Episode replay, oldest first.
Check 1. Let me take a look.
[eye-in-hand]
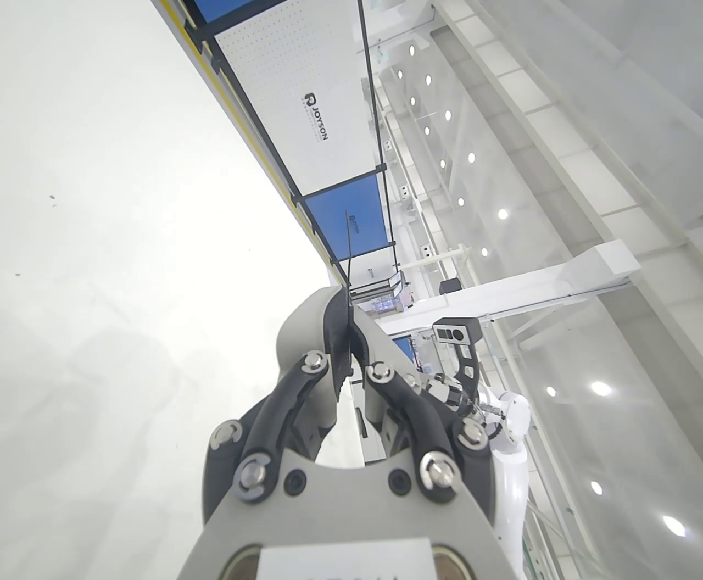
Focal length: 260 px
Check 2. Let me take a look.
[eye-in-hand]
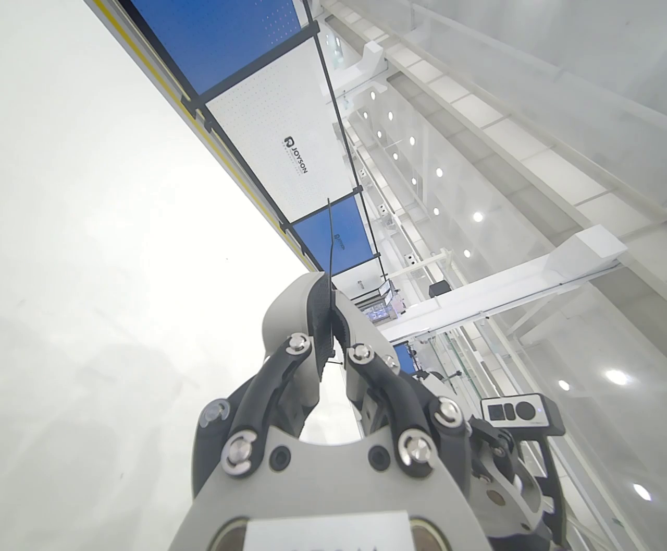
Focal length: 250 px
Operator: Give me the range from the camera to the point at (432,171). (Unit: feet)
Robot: 18.8 feet
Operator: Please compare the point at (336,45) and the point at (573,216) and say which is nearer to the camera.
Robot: The point at (573,216)
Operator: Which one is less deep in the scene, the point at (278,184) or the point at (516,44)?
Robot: The point at (278,184)
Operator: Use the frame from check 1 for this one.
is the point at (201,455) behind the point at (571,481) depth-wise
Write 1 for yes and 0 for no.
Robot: 0
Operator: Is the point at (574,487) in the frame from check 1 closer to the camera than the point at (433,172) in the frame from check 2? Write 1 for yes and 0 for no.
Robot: 1
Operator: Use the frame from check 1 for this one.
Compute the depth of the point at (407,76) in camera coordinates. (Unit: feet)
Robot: 20.5 feet
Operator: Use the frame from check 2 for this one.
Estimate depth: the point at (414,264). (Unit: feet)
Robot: 19.1 feet
